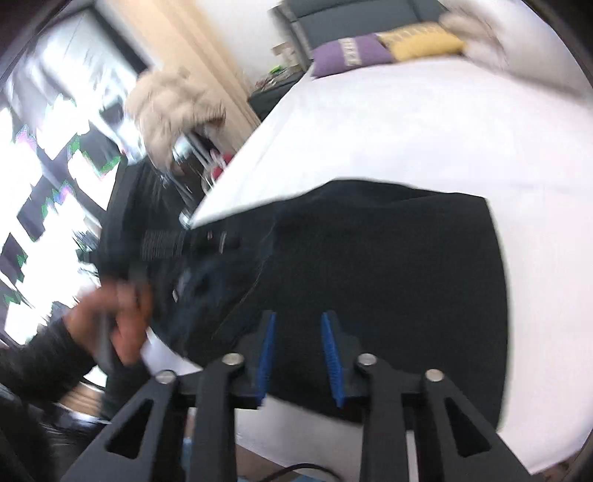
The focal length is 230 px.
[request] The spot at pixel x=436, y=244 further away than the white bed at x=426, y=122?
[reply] No.
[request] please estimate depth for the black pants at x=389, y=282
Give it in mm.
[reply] 213 millimetres.
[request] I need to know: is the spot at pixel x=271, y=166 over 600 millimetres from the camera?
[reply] No.
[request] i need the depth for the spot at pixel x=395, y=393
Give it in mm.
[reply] 62 millimetres.
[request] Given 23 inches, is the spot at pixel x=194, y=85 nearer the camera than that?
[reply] No.
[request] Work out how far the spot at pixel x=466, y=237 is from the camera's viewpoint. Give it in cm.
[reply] 19.8 centimetres.
